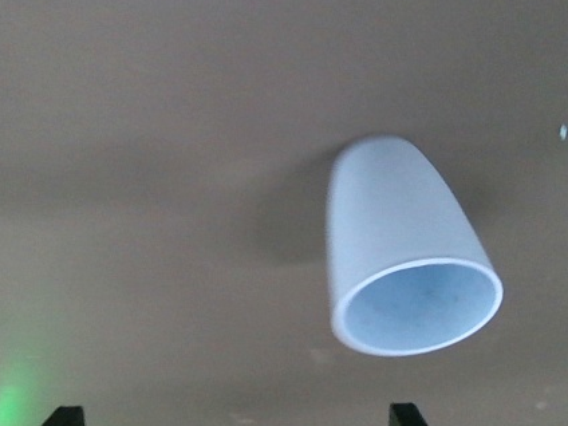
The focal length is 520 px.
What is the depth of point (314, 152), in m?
0.302
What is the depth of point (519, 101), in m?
0.283
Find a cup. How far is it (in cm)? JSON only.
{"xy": [402, 237], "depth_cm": 21.5}
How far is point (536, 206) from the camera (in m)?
0.342
